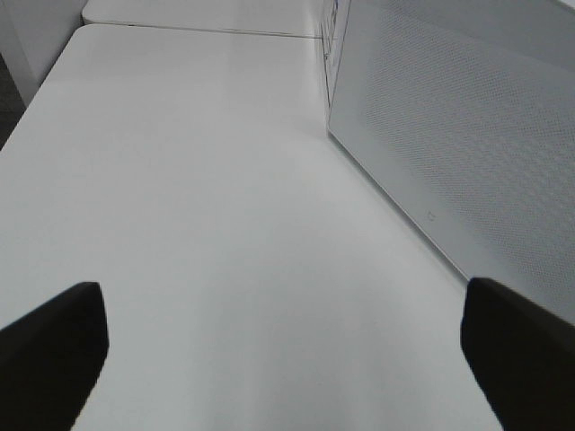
<question>the depth at pixel (25, 228) in millimeters? Number only.</question>
<answer>412</answer>
<question>So which is further, pixel (275, 39) or pixel (415, 268)?</question>
<answer>pixel (275, 39)</answer>
<question>Pixel (54, 83) — depth in millimeters? Number only.</question>
<answer>569</answer>
<question>Give an estimate of the distance between pixel (559, 387) and pixel (54, 83). Report lengths in millimeters. Number only.</question>
<answer>622</answer>
<question>Does pixel (559, 387) lie beyond 40mm of the camera? Write 1 for yes and 0 for no.</question>
<answer>1</answer>
<question>I'd like the distance from the camera to pixel (549, 180). Report lengths in millimeters. Number only.</question>
<answer>296</answer>
